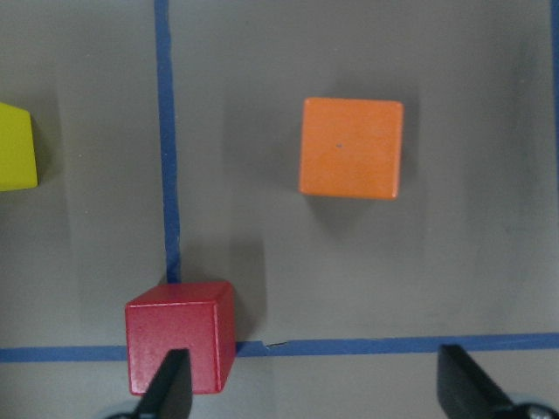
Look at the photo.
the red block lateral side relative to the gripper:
left
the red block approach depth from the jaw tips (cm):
5
